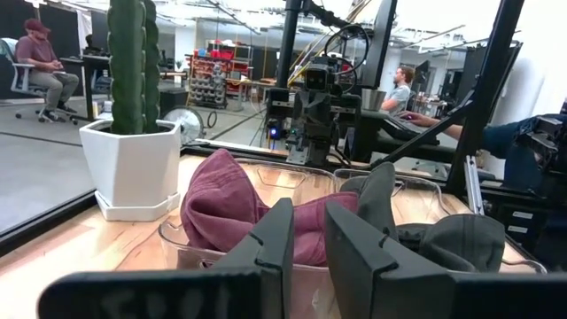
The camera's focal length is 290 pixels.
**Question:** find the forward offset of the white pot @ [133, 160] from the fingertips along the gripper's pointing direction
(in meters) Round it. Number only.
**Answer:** 0.31

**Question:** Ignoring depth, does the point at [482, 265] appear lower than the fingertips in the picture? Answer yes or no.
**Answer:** Yes

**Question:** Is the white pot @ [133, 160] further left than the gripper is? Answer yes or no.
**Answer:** Yes

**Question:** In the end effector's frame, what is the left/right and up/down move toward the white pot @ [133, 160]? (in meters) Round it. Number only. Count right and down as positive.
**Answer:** (-0.24, 0.09)

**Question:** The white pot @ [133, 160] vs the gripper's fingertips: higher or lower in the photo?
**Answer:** Higher

